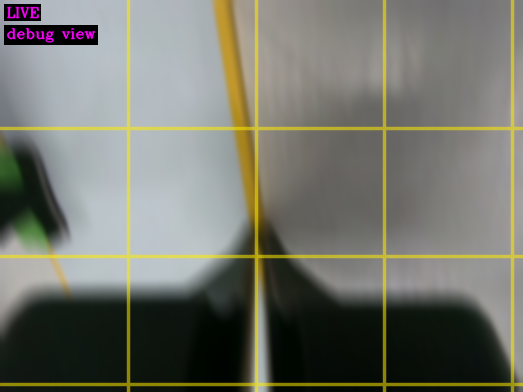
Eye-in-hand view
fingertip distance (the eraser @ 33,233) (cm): 18
